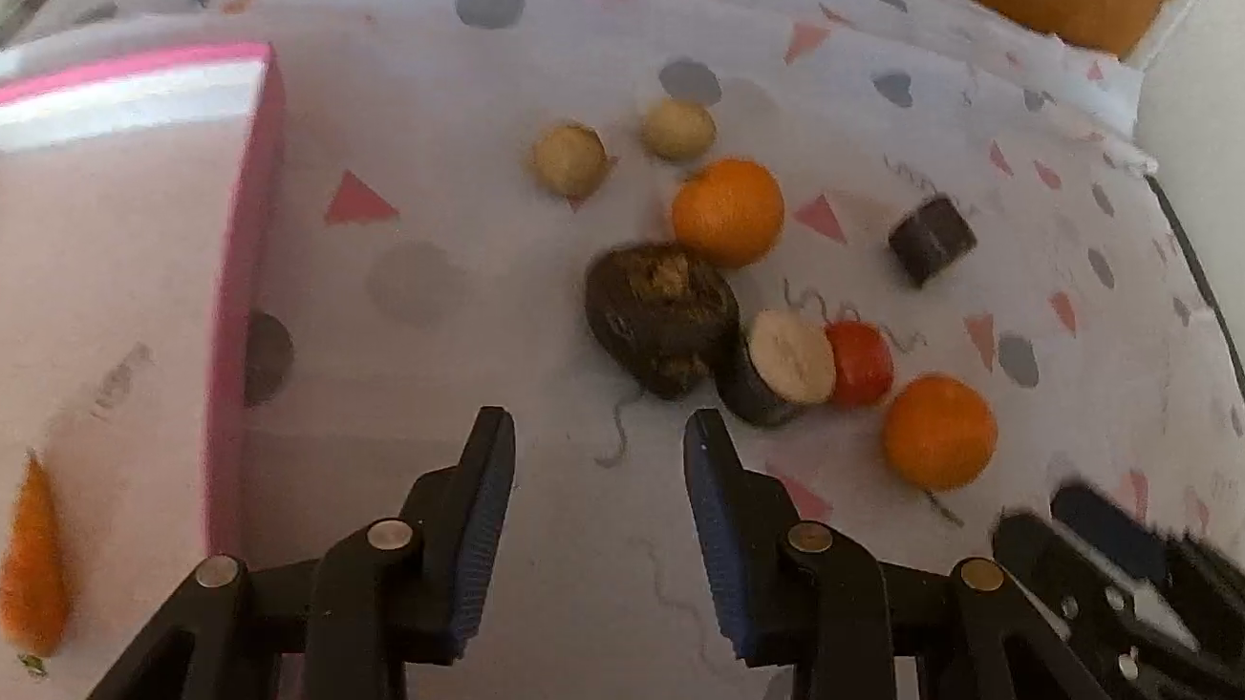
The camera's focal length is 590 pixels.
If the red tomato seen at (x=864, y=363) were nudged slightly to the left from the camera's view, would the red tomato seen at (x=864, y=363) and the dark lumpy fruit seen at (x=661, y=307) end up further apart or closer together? Closer together
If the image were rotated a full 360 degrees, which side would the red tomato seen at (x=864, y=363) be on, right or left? Right
